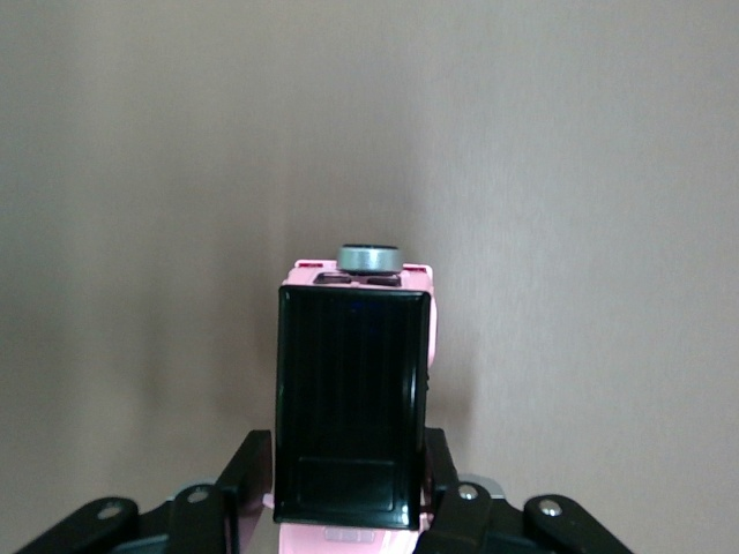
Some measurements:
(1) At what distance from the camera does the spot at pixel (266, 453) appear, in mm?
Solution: 151 mm
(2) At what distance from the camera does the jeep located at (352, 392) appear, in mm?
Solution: 118 mm
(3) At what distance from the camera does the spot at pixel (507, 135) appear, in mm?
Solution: 164 mm
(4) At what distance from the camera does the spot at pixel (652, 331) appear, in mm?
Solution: 166 mm
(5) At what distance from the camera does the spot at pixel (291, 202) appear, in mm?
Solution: 169 mm
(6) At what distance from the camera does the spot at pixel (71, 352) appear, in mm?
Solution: 176 mm
